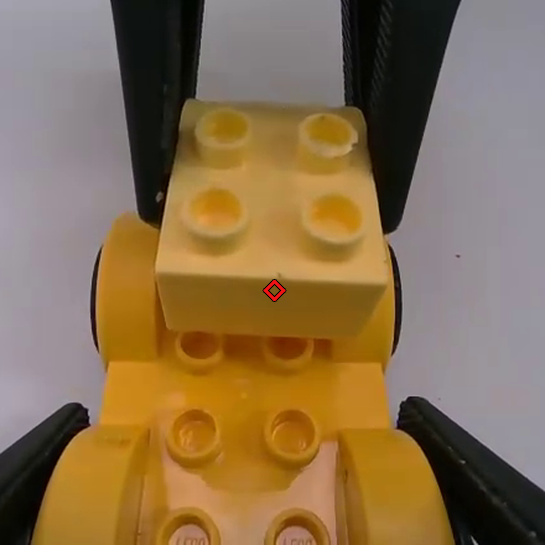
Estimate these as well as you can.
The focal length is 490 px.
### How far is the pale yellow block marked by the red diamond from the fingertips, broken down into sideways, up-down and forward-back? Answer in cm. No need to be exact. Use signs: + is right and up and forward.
(0, 4, -1)

